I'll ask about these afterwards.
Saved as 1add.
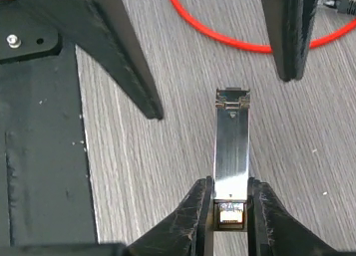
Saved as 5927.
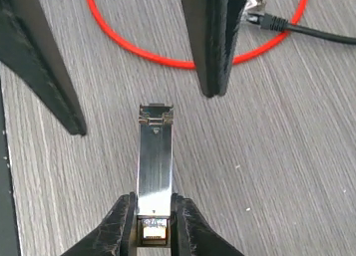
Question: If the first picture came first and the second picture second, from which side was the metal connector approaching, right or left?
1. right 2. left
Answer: 1

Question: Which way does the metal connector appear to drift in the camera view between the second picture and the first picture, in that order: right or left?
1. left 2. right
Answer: 2

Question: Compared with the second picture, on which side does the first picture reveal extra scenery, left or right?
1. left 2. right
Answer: 1

